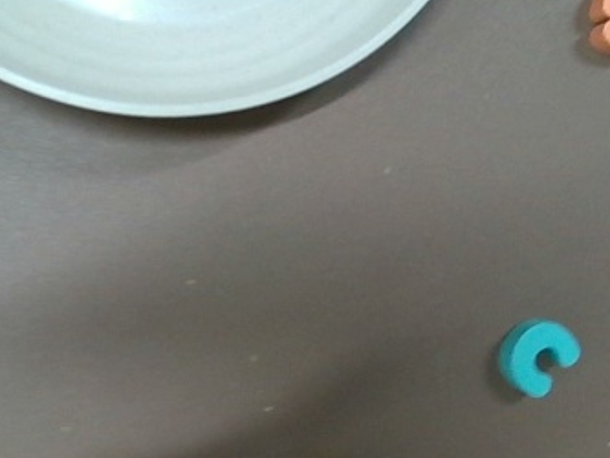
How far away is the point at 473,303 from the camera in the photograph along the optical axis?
0.803 ft

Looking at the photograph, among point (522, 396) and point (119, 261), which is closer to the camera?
point (119, 261)

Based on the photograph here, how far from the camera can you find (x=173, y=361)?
217 millimetres

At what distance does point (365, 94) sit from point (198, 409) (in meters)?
0.114

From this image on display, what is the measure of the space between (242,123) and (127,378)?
0.285 ft

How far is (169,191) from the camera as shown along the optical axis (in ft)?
0.716

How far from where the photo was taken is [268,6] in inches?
8.63

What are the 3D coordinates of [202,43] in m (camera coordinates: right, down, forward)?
(-0.030, -0.054, 0.213)

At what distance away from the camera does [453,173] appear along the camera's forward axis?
0.798ft

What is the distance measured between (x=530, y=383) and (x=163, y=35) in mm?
163

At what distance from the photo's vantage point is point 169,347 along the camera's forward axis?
0.712ft

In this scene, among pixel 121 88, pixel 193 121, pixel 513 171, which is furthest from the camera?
pixel 513 171

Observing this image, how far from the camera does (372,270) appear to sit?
23.5cm

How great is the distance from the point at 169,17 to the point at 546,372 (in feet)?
0.566

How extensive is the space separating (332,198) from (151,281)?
63mm

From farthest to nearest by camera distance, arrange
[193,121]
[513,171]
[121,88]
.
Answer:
[513,171], [193,121], [121,88]

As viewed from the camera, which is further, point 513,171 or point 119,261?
point 513,171

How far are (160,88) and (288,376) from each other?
97 millimetres

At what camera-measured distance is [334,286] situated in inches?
9.13

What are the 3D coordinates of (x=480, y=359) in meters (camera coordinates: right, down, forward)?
(0.060, 0.045, 0.246)

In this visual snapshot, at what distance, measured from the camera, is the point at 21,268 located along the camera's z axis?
206mm

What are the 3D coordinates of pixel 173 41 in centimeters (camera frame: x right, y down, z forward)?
(-3.9, -5.4, 21.1)
